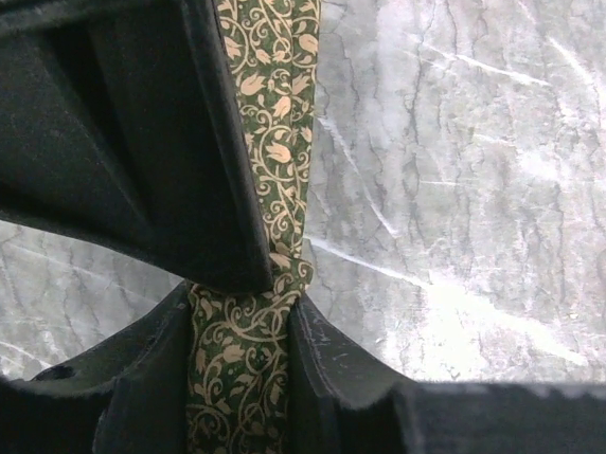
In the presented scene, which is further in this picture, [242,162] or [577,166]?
[577,166]

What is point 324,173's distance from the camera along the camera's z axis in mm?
155

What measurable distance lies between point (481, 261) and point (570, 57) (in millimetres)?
74

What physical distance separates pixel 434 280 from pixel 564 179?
0.181ft

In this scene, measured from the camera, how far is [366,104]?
15.6 cm

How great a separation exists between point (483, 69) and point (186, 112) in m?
0.118

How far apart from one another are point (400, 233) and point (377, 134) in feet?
0.111

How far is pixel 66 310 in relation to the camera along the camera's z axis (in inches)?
5.84

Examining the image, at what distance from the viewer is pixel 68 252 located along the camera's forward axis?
149 mm

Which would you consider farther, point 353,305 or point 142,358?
point 353,305

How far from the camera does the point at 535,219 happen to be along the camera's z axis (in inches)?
6.29

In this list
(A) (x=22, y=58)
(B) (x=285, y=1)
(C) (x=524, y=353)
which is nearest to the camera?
(A) (x=22, y=58)

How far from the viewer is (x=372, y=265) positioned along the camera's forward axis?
0.156 metres

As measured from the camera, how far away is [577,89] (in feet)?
0.529

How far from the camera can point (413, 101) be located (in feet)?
0.516

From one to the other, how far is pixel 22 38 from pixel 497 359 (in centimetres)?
16.0

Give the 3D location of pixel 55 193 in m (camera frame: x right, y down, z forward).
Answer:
(-0.049, -0.007, 0.087)

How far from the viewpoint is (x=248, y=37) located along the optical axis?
0.433 ft

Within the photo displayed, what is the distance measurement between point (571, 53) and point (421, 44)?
1.98 inches

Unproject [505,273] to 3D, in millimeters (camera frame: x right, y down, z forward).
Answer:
(68, 16, 159)

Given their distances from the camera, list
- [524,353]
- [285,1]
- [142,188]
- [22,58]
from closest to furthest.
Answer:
[22,58]
[142,188]
[285,1]
[524,353]

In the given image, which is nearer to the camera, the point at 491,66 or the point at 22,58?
the point at 22,58

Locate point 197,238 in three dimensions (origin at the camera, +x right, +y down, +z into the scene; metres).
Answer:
(-0.023, 0.003, 0.099)
